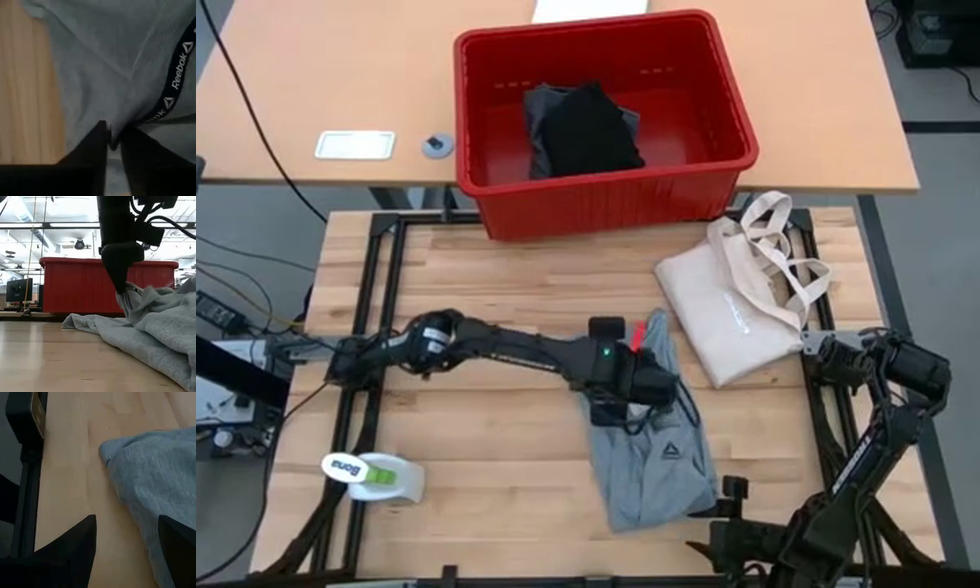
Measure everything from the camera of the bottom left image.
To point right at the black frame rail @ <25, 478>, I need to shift 10 centimeters to the left and 0 centimeters up.
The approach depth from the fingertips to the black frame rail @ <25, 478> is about 9 centimeters.
